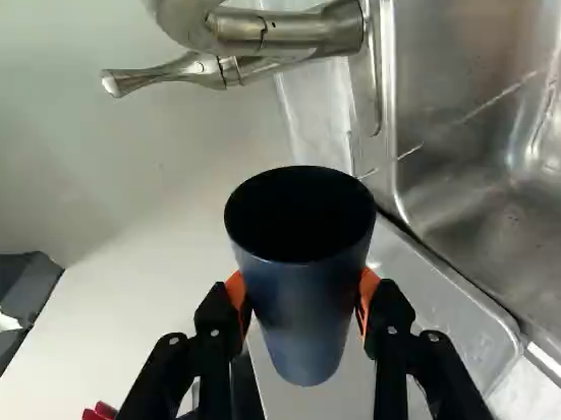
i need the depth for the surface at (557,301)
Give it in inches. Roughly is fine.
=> 8 in
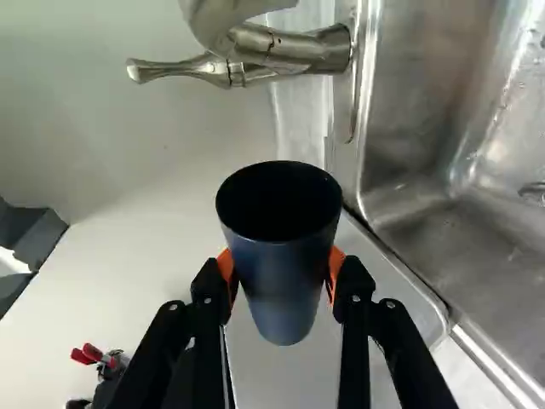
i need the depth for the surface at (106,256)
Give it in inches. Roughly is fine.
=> 17 in
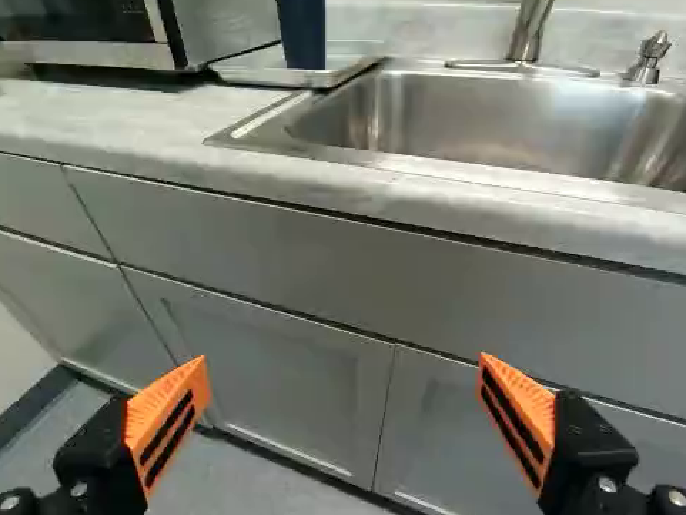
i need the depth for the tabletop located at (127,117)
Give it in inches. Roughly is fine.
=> 18 in
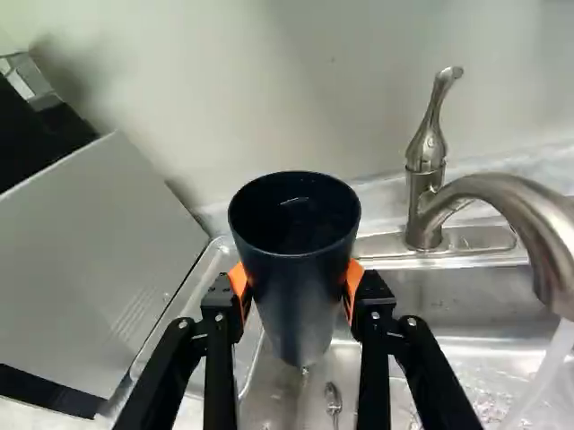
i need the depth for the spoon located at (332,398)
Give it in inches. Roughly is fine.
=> 16 in
